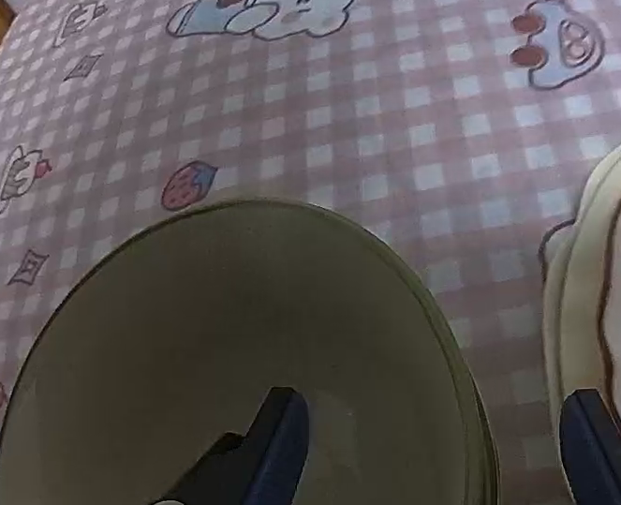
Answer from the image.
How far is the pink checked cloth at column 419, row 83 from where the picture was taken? 0.268 m or so.
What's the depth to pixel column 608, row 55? Around 0.240 m.
